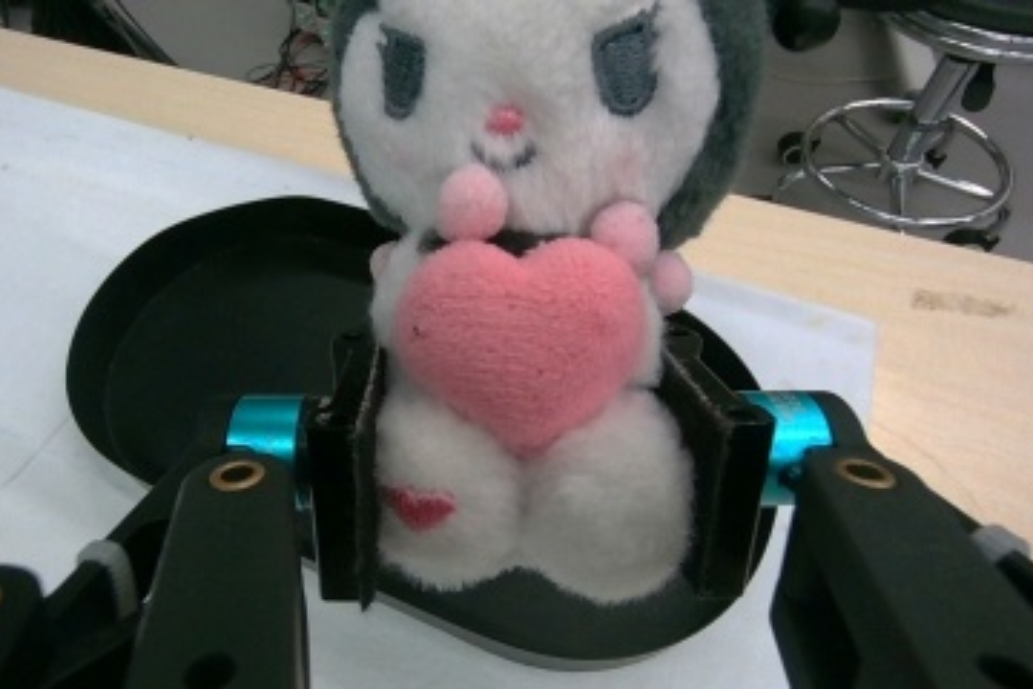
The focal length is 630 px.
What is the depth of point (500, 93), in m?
0.079
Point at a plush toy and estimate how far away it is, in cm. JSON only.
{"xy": [543, 119], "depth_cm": 8.0}
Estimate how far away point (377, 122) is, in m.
0.087
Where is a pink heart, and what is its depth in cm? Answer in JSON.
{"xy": [517, 328], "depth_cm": 7.6}
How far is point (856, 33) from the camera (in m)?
1.523
